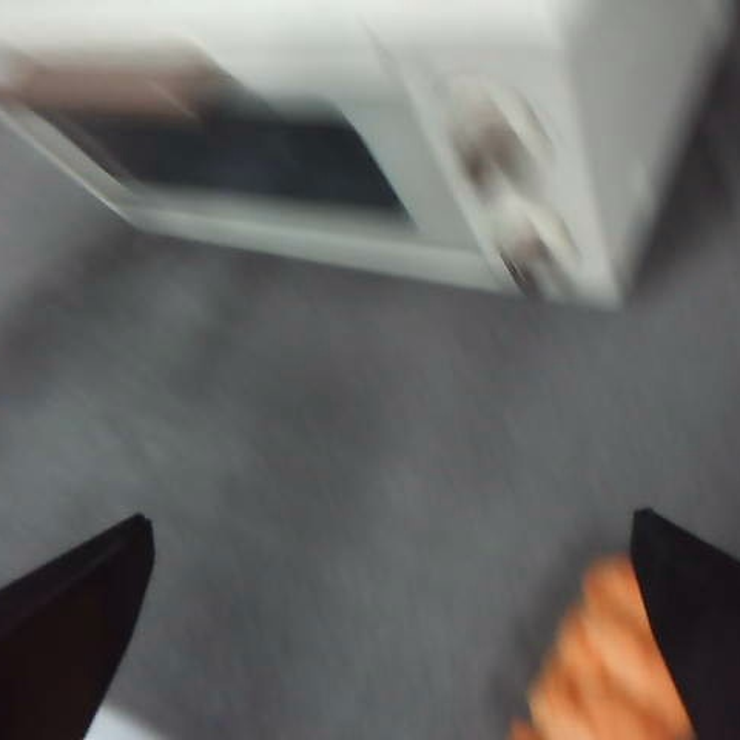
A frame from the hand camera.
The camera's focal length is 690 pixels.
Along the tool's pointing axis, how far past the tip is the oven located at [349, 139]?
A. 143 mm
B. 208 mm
B
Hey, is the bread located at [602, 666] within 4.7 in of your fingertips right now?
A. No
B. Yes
A
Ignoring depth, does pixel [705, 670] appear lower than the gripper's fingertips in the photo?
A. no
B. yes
B
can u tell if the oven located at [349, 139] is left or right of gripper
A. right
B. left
B
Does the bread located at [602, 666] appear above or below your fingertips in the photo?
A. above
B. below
B
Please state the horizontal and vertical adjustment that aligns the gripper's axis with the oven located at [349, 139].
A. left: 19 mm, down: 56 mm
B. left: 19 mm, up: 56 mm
B
